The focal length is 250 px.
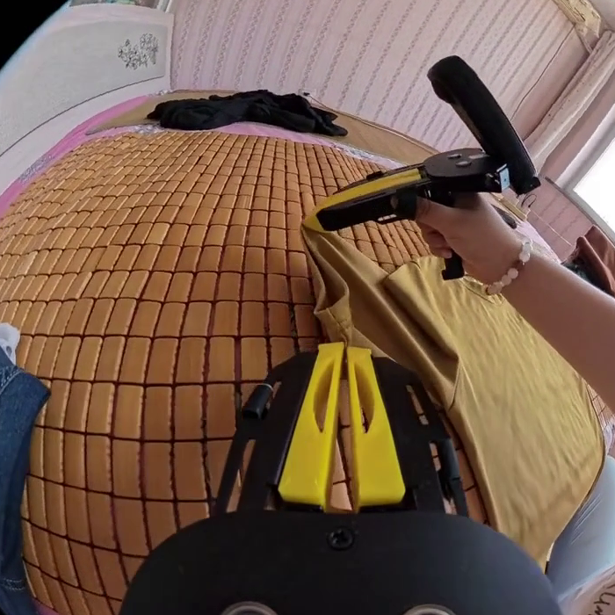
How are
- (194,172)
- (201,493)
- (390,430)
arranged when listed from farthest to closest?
(194,172)
(201,493)
(390,430)

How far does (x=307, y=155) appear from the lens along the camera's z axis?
1.915 feet

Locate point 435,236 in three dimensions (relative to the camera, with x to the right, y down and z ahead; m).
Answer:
(0.112, -0.068, 0.200)

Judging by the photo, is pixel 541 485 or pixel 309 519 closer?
pixel 309 519

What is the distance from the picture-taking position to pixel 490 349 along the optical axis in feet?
0.938

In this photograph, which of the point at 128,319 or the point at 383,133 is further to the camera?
the point at 383,133

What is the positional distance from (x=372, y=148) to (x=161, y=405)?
1080mm

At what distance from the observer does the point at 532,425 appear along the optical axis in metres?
0.219

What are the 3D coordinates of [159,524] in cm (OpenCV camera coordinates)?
(-11.0, 13.8, 11.0)

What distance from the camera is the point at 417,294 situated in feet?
0.953

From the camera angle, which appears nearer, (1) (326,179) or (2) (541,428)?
(2) (541,428)

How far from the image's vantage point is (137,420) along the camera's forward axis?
0.153m

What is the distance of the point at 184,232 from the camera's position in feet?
0.969

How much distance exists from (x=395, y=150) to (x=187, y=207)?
3.510 ft

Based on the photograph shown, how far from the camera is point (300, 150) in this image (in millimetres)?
602

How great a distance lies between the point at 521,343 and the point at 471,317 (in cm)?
13.4

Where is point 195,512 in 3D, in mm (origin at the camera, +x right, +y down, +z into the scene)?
(-84, 133, 122)

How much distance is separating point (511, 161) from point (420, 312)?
0.600ft

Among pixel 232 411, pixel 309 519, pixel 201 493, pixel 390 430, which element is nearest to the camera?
pixel 309 519

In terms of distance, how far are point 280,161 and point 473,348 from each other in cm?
53.6

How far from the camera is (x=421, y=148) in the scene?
53.87 inches

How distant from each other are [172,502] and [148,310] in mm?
167

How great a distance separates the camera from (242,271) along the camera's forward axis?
271 mm
